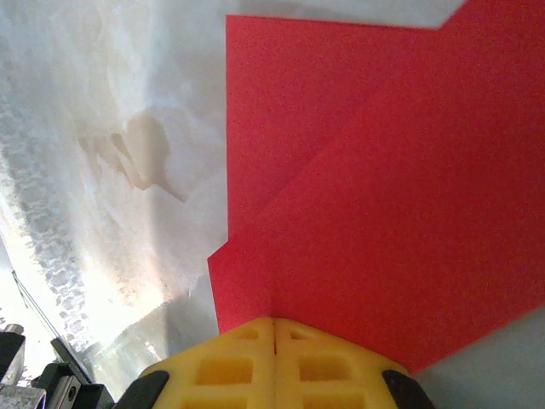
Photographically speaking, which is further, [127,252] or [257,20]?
[127,252]

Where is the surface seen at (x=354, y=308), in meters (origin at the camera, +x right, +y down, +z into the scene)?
(0.017, 0.021, 0.070)

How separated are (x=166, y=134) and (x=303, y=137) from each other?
0.052 meters

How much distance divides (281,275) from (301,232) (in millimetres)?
15

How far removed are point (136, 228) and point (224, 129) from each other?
0.256 ft

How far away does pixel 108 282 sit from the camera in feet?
0.635

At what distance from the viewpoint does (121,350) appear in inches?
9.06

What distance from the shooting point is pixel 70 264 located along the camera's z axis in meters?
0.248

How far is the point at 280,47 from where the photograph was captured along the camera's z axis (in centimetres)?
6.2

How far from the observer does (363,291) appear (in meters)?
0.067

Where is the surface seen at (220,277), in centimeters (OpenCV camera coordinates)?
(-1.6, 2.1, 10.4)

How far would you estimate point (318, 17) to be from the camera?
0.056m

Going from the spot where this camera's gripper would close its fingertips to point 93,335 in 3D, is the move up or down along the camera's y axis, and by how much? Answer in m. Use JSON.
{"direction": "down", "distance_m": 0.072}

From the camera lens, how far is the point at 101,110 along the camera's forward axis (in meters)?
0.124

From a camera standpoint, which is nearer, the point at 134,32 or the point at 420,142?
the point at 420,142

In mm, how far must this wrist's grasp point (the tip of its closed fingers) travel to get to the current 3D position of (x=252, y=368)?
26

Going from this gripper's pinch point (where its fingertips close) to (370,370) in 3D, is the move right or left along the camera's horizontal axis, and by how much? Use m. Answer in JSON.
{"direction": "right", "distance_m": 0.018}

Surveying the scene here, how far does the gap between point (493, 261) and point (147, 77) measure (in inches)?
3.72

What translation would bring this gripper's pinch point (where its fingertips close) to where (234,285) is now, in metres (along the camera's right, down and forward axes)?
(-0.012, -0.012, 0.006)

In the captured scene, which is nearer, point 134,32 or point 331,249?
point 331,249

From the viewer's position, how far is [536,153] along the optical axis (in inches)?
1.67

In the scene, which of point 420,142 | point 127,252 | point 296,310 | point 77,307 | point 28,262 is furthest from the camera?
point 28,262

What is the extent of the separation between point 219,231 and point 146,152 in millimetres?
39

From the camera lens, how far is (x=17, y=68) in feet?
0.580

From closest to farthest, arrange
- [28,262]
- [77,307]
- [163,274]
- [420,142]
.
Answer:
1. [420,142]
2. [163,274]
3. [77,307]
4. [28,262]

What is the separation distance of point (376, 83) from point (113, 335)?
0.799ft

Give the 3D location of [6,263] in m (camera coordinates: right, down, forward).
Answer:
(-0.467, 0.097, 0.581)
